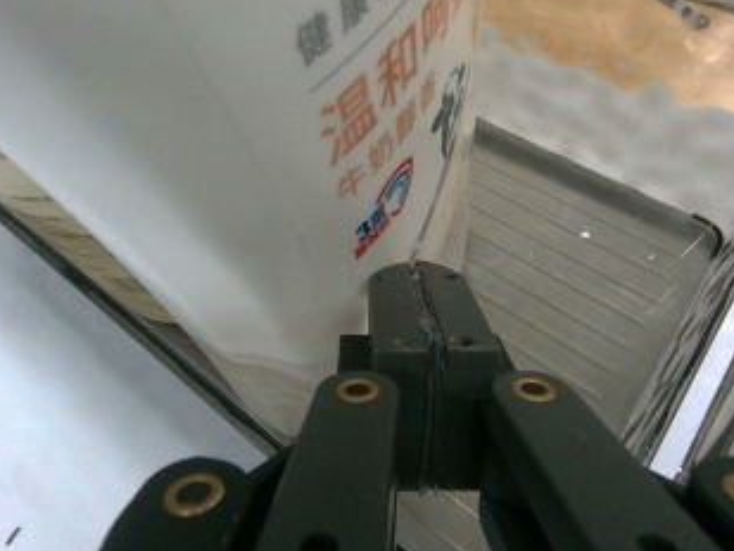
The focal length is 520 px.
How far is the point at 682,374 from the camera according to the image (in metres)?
0.137

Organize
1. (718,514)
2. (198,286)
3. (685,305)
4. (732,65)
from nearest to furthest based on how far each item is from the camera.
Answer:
(718,514)
(198,286)
(732,65)
(685,305)

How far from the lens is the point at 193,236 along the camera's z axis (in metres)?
0.066

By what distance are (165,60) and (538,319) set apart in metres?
0.151

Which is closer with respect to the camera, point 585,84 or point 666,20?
point 666,20

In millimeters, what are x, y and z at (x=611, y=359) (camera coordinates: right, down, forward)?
(78, 27, 165)

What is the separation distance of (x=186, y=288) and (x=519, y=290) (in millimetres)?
129

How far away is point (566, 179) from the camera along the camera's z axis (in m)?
0.198

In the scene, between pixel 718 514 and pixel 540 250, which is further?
pixel 540 250

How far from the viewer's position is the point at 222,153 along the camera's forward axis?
2.27 inches

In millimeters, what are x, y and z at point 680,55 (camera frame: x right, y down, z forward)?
(89, -63, 145)

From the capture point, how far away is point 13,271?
20.9 cm

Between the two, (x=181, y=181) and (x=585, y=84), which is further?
(x=585, y=84)

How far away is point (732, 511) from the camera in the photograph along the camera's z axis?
0.052m

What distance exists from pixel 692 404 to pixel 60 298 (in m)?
0.225

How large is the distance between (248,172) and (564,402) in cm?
5.0

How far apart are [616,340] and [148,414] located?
157 mm

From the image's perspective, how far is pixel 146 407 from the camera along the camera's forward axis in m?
0.175

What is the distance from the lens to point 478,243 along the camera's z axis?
0.622 ft

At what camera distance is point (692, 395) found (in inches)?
6.19

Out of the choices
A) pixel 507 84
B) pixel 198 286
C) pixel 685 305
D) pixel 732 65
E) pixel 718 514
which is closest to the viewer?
pixel 718 514

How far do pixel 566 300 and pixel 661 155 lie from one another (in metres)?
0.059

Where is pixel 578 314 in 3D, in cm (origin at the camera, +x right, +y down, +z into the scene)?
(7.1, 1.3, 17.3)
